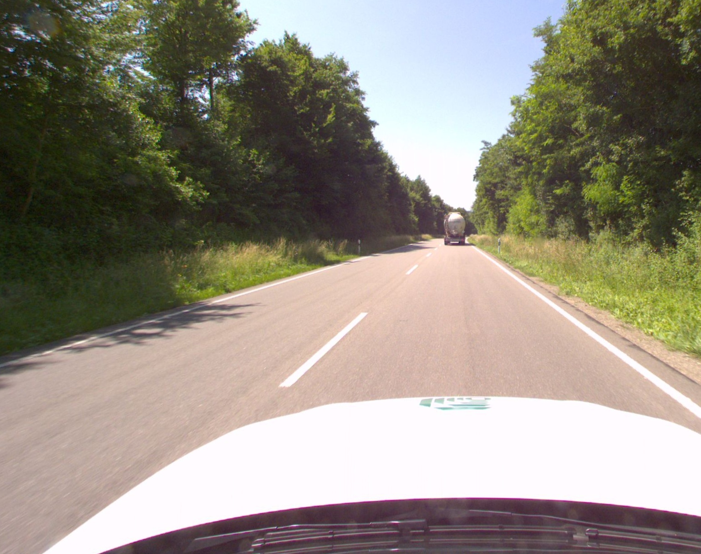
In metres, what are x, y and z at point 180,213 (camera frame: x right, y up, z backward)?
(-7.00, 2.78, -20.92)

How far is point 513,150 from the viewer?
28.4 metres

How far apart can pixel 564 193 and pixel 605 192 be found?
7941mm

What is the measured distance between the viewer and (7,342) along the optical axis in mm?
7825

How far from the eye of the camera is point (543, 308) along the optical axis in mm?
8140

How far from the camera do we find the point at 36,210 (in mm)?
16692

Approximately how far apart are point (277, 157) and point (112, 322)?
25.4 meters

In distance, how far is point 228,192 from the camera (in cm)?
2636

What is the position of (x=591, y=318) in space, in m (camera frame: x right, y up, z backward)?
(4.11, -0.75, -6.97)

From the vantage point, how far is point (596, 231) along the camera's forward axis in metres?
19.9

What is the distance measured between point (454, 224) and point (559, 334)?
44627 millimetres

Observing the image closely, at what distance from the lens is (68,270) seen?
1367cm

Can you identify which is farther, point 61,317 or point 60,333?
point 61,317

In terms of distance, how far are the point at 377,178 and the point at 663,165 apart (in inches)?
1310

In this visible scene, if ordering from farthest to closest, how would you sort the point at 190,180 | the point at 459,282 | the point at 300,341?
the point at 190,180
the point at 459,282
the point at 300,341

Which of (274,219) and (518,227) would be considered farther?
(518,227)

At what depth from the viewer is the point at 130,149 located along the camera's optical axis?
68.8ft

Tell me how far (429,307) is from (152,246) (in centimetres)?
1215

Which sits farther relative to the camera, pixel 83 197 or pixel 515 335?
pixel 83 197

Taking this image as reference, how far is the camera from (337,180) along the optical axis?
37.8 meters

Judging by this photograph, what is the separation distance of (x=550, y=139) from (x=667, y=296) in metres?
18.6

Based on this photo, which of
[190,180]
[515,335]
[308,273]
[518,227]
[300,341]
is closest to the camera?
[515,335]

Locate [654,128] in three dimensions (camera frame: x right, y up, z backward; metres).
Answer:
(10.73, 5.13, -13.32)
